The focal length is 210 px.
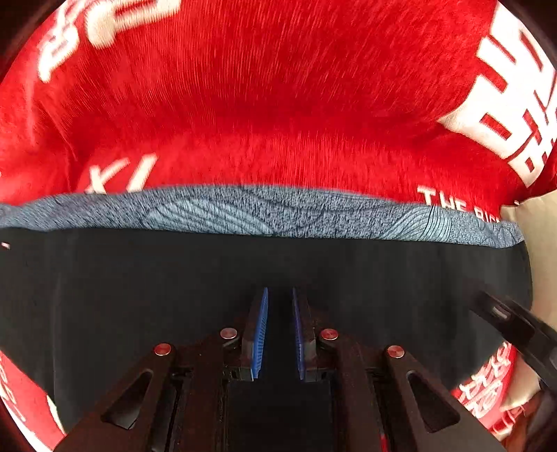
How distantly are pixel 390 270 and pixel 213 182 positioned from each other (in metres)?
0.130

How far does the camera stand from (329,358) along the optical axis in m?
0.072

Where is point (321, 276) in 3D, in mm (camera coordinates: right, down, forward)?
(26, 24, 129)

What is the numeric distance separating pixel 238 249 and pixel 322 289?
5.8cm

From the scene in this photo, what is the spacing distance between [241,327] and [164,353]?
0.117ft

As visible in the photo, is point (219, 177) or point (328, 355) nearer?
point (328, 355)

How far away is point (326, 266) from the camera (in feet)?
0.432

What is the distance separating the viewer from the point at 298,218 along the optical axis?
0.134 meters

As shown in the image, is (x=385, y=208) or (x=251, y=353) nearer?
(x=251, y=353)

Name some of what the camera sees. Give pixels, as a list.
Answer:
- grey-blue patterned strip (244, 212)
- red blanket (279, 104)

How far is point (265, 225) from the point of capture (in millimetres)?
136

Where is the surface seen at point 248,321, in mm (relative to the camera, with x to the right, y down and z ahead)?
(-14, 38, 91)

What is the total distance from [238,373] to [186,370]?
0.020 m

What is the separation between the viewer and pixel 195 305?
118mm

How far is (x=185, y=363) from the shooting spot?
6.5 centimetres

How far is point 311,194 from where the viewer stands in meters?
0.131

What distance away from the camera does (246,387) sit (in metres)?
0.101
